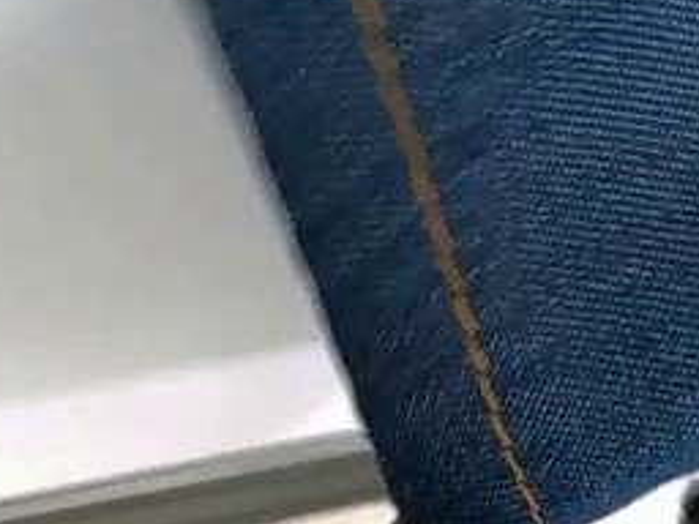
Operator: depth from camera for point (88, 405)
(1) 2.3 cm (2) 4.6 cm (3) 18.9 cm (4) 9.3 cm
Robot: (3)
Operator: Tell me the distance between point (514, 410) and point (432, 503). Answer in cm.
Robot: 1.7 cm
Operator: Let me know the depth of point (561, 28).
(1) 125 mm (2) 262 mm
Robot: (1)
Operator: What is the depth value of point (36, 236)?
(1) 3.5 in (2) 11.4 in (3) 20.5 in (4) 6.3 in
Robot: (4)
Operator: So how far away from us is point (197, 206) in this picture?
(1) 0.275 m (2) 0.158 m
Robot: (2)
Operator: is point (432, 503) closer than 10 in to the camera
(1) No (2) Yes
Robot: (2)
